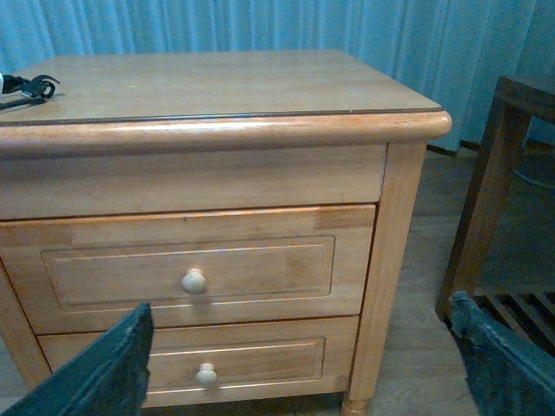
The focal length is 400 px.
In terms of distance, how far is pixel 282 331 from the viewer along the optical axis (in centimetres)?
47.3

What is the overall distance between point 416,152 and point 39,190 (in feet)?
1.137

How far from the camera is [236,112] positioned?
35.2 cm

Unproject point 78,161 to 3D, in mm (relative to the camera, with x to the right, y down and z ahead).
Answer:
(-174, -40, 343)

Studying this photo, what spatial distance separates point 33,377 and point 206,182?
0.341 metres

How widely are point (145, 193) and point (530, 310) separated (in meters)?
0.821

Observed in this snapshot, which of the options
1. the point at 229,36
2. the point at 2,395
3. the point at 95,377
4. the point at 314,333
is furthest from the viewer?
the point at 229,36

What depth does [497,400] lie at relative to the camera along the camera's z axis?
8.3 cm

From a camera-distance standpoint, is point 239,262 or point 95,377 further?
point 239,262

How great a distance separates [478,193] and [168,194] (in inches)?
23.37

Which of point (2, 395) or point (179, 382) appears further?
point (2, 395)

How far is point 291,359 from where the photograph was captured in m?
0.501

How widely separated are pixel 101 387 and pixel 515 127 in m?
0.757

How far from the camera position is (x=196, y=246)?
39.7 centimetres

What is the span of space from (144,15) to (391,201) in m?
1.131

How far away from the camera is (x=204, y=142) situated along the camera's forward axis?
34.1 cm

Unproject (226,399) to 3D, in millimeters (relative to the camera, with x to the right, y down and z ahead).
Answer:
(-69, 261, 529)

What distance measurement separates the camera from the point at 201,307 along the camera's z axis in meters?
0.437

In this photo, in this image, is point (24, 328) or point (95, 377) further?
point (24, 328)

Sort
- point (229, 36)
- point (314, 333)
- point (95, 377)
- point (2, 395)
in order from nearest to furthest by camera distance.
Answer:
1. point (95, 377)
2. point (314, 333)
3. point (2, 395)
4. point (229, 36)

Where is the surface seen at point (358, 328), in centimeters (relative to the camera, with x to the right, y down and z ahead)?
(9.9, 14.8, 48.9)

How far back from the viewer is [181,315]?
1.443 ft

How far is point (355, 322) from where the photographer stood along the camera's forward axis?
18.86 inches
